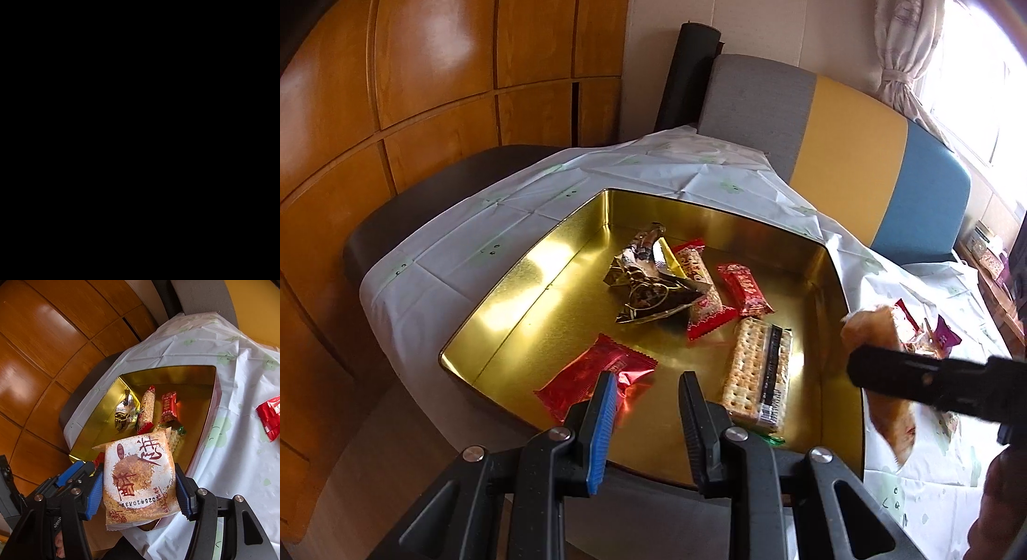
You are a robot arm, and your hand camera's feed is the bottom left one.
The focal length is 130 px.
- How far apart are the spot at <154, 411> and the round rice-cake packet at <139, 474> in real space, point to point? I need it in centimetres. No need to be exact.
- Estimated: 19 centimetres.
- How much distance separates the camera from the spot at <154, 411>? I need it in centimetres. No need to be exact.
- The depth is 28 centimetres.
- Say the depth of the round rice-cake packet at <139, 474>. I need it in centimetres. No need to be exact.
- Somewhere near 10 centimetres.
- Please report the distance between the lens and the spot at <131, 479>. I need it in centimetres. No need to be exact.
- It's roughly 10 centimetres from the lens.
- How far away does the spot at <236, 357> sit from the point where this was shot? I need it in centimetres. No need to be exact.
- The depth is 23 centimetres.
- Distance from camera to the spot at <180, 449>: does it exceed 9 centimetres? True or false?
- true
